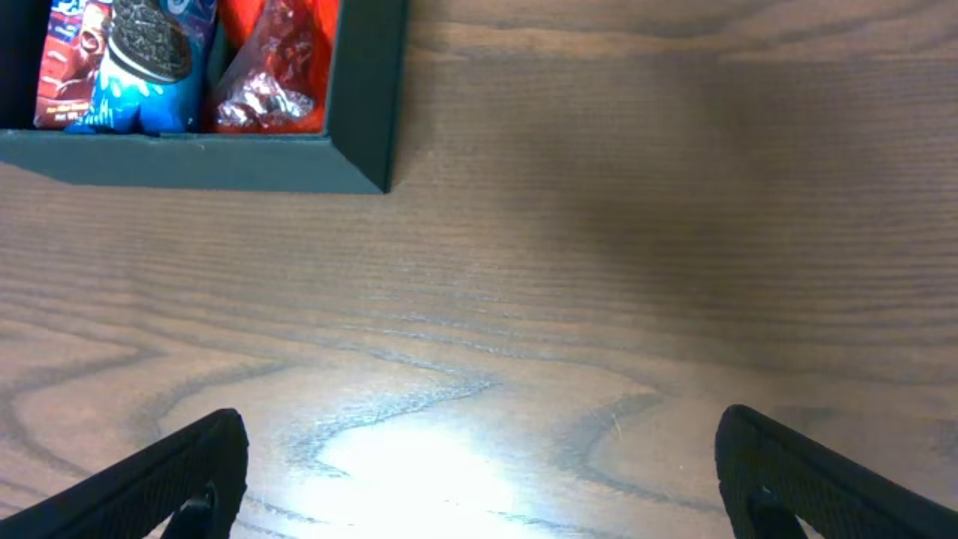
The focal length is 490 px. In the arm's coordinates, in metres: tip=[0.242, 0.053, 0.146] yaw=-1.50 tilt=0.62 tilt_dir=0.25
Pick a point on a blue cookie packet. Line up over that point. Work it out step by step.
Blue cookie packet: at (147, 89)
Spot straight below the gripper: (514, 391)
Offset right in the image ~ -0.161 m
Offset up in the image ~ 0.136 m
Image right, in the arm's axes = (cos(yaw), sin(yaw)) = (cos(-1.50), sin(-1.50)) = (0.071, -0.997)
Image up, in the arm's axes = (-sin(yaw), cos(yaw)) = (0.997, 0.071)
Move = offset right * image right + offset up * image up = -0.161 * (0.071, -0.997) + 0.136 * (0.997, 0.071) = (0.124, 0.170) m
Goal = tip + move = (0.242, 0.053) + (0.124, 0.170) = (0.366, 0.223) m
Distance to move = sqrt(0.124**2 + 0.170**2) = 0.210 m
Already lined up (within 0.02 m)? 0.210 >= 0.02, so no
